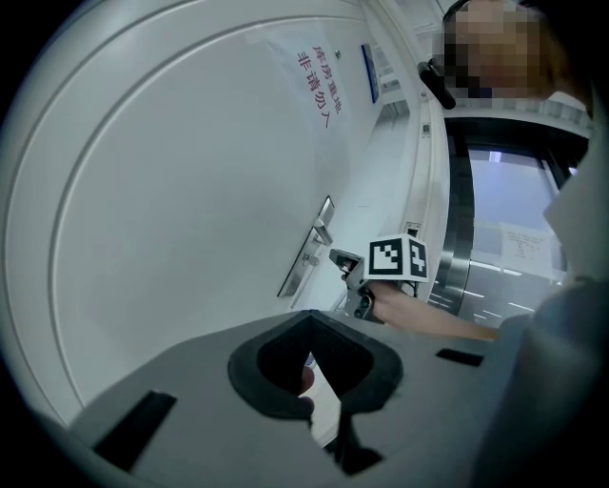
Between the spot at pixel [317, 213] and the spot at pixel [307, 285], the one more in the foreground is the spot at pixel [317, 213].
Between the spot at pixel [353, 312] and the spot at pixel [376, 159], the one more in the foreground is the spot at pixel [353, 312].
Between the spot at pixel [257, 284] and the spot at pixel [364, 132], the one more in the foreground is the spot at pixel [257, 284].
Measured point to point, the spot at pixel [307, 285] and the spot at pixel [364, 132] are 87.6 centimetres apart.
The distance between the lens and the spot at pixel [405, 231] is 36.1 centimetres.
